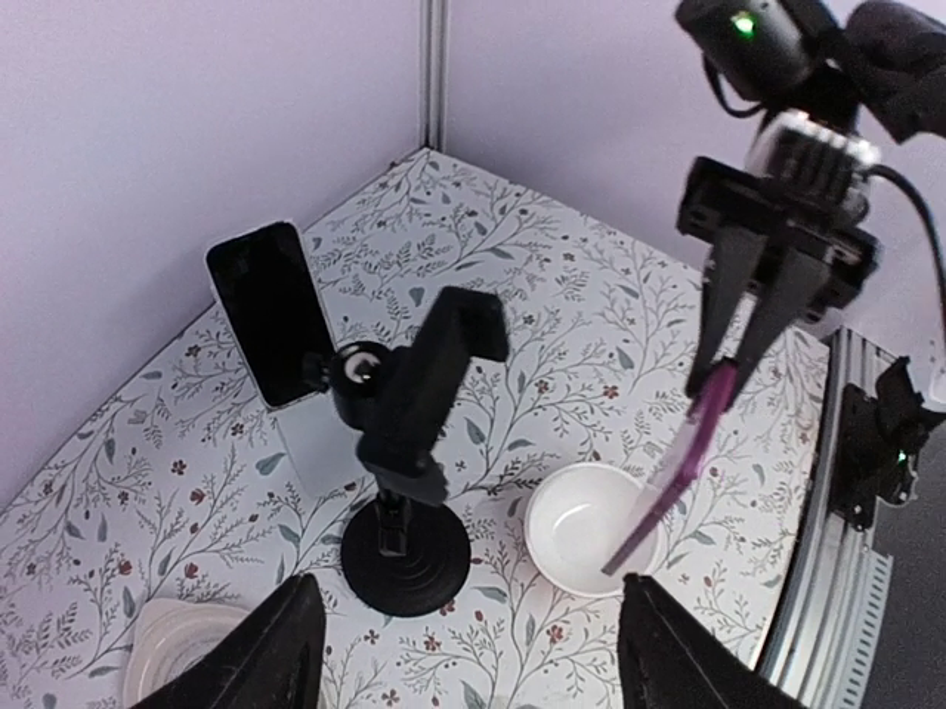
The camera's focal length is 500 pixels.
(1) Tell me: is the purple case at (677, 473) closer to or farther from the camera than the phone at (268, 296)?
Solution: closer
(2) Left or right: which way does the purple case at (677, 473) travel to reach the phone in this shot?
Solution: left
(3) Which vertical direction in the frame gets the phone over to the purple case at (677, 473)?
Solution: down
